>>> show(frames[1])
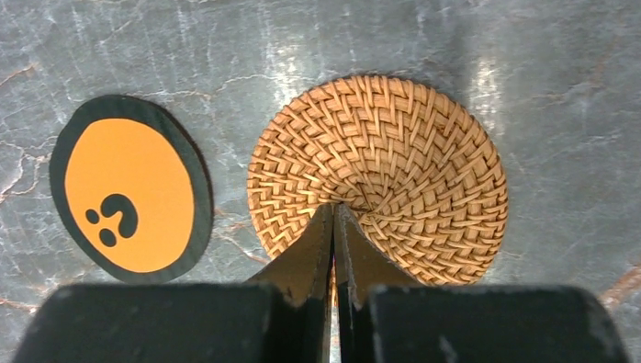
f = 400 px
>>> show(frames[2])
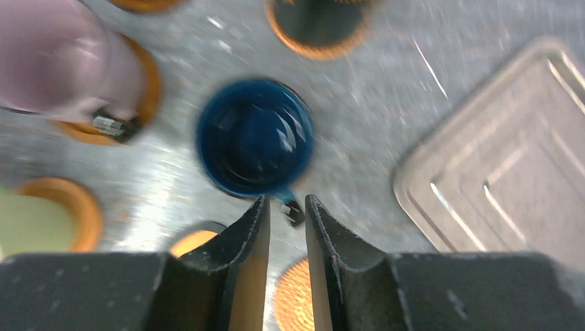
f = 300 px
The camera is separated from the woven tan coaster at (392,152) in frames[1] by 14.1 centimetres.
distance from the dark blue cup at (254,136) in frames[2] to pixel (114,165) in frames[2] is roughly 14.1 centimetres
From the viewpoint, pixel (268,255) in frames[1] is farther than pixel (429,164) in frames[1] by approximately 3.8 centimetres.
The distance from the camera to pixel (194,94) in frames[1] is 16.0 centimetres.
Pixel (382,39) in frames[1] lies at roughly 13.5 centimetres from the camera.
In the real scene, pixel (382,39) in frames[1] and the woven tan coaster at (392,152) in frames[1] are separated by 4.0 centimetres, point to point.
